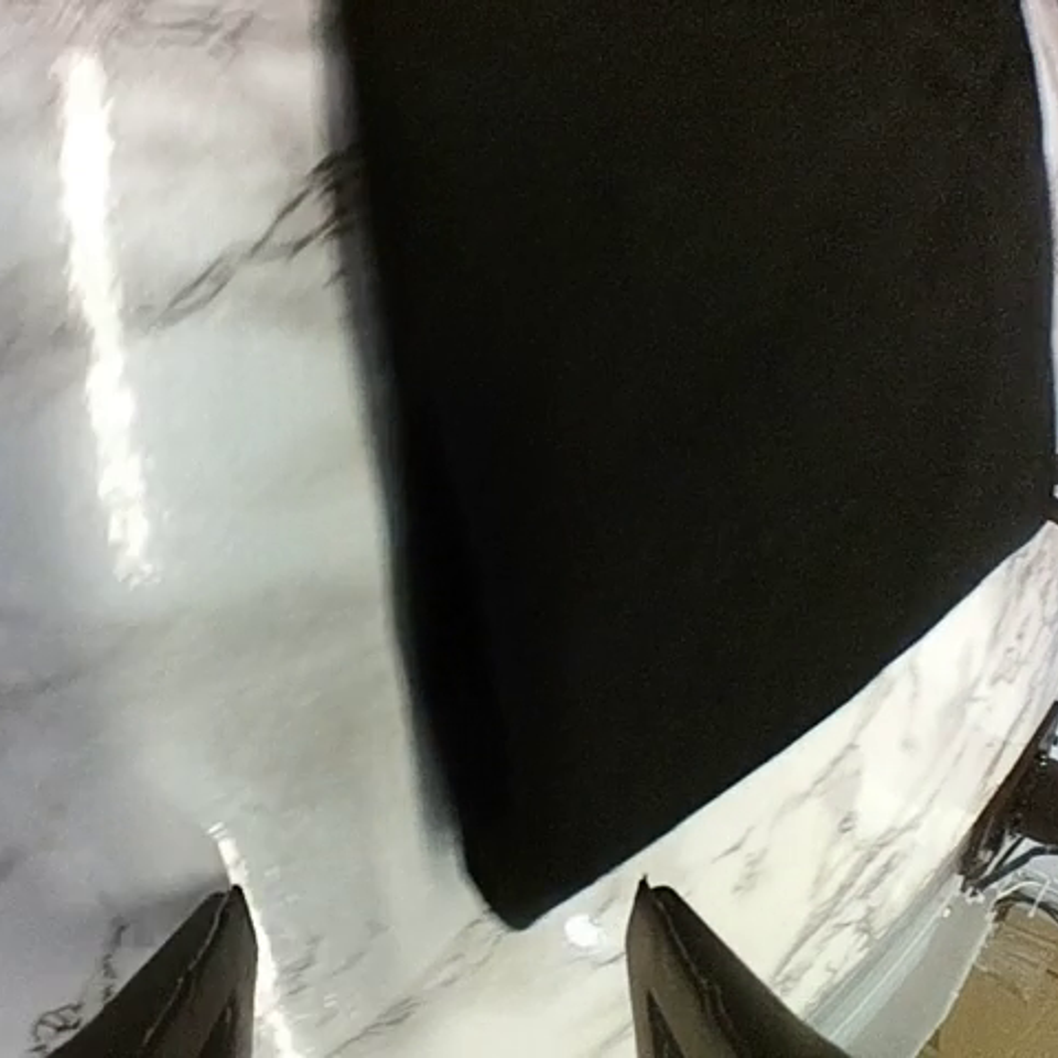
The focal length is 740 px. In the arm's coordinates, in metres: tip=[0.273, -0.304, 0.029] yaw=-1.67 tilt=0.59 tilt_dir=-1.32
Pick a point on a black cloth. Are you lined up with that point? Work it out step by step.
Black cloth: at (713, 258)
Going straight down, the gripper lands at: (375, 860)
Offset right in the image ~ 0.065 m
Offset up in the image ~ 0.093 m
Image right, in the arm's axes = (cos(yaw), sin(yaw)) = (cos(-1.67), sin(-1.67)) = (-0.099, -0.995)
Image up, in the arm's axes = (-sin(yaw), cos(yaw)) = (0.995, -0.099)
Move = offset right * image right + offset up * image up = 0.065 * (-0.099, -0.995) + 0.093 * (0.995, -0.099) = (0.086, -0.074) m
Goal = tip + move = (0.273, -0.304) + (0.086, -0.074) = (0.359, -0.378) m
Length of the move = sqrt(0.086**2 + (-0.074)**2) = 0.113 m
Lined up (within 0.02 m)? 0.113 >= 0.02, so no
